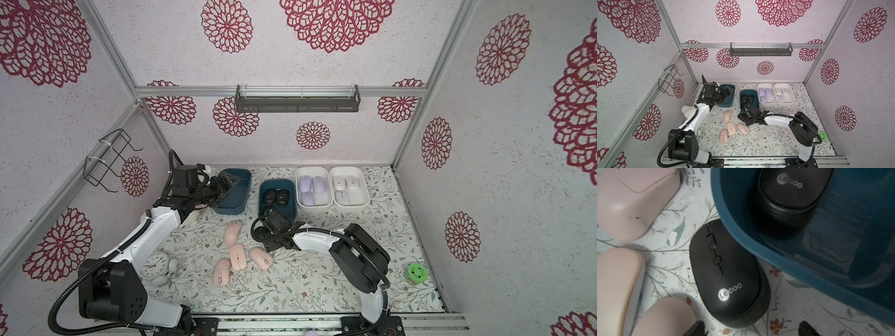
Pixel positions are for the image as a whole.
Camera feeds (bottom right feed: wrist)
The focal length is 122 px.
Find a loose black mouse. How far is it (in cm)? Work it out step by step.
Position in the image: (730, 275)
Edges: (700, 227), (753, 323)
Span in the image = sqrt((753 - 700)^2 + (323 - 227)^2) = 110 px
True span: about 9.7 cm
Depth = focal length * true span / span in the image = 122 * 9.7 / 110 = 10.8 cm
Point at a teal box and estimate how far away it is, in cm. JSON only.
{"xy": [823, 270], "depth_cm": 11.9}
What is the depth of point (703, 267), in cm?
10.7
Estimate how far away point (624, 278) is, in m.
0.122
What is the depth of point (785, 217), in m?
0.103
